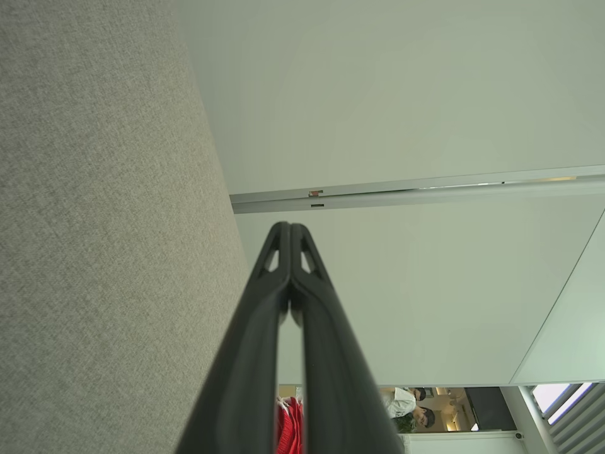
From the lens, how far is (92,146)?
167 millimetres

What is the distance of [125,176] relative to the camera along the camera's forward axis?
0.640 ft

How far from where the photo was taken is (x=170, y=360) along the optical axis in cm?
24.2

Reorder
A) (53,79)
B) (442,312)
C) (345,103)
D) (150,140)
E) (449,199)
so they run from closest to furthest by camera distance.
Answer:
(53,79), (150,140), (345,103), (449,199), (442,312)

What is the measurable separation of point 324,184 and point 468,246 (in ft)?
1.448

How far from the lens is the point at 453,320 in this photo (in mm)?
1086

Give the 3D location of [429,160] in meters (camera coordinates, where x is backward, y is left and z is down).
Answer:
(-0.704, -0.281, -0.148)

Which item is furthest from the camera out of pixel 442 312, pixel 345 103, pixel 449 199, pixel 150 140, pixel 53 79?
pixel 442 312

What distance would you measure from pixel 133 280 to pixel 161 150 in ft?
0.353

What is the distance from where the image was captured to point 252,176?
75.0cm

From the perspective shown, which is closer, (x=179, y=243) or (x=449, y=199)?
(x=179, y=243)

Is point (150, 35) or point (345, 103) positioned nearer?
point (150, 35)

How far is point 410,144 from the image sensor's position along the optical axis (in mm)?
678

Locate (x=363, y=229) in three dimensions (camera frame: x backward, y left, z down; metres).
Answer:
(-0.854, -0.165, 0.008)

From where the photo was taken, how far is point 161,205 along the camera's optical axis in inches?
9.35

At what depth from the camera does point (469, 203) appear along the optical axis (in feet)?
2.588

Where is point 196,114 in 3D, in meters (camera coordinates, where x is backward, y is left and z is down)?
(-0.332, 0.117, -0.125)

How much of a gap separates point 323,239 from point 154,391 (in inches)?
27.15

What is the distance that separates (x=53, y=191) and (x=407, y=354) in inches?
51.16

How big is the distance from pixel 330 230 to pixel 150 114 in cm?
66.5

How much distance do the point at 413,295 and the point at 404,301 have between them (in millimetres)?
34

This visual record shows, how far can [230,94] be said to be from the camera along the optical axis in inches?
23.65

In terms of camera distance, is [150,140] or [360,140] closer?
[150,140]
